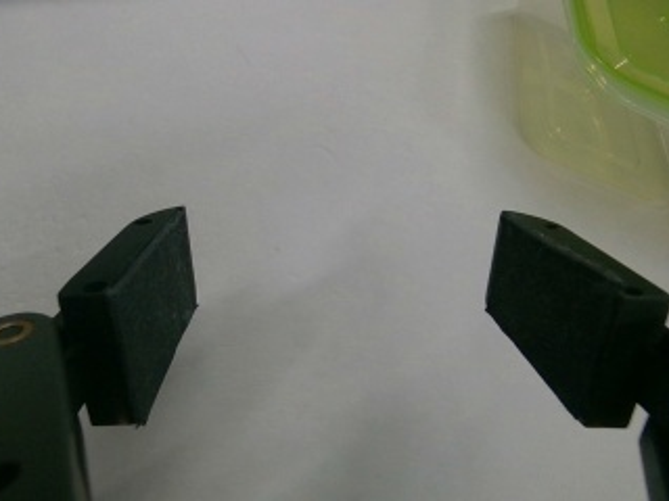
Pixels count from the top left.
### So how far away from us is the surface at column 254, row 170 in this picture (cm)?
16 cm

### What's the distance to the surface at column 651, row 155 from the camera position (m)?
0.26 m

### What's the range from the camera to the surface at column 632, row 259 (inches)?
8 in

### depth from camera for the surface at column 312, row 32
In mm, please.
209 mm

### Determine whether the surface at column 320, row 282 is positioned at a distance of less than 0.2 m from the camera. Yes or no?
yes

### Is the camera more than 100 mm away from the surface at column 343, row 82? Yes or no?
yes

